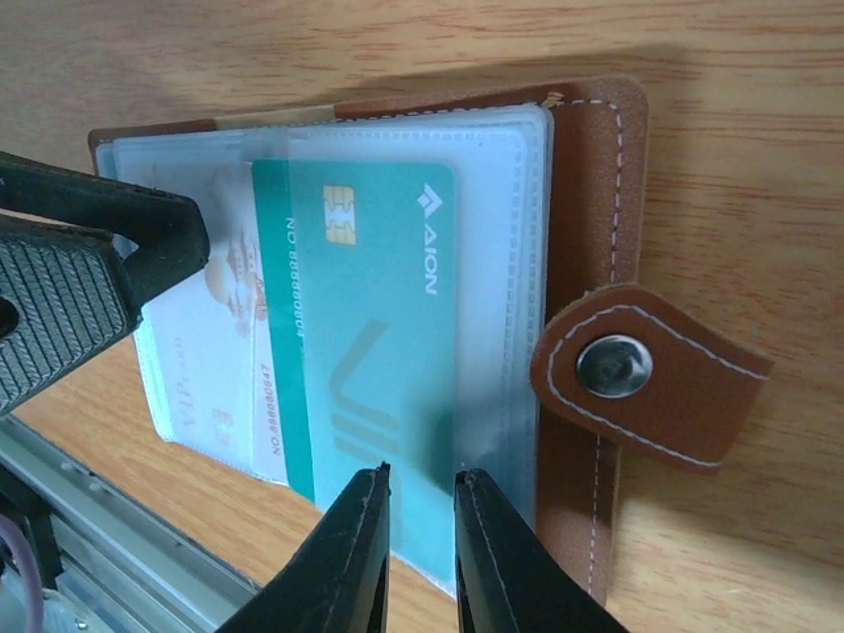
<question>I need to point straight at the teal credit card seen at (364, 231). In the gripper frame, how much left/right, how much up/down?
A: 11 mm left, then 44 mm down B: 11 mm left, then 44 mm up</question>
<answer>B</answer>
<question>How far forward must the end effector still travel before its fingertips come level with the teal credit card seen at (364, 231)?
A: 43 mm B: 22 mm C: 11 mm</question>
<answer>B</answer>
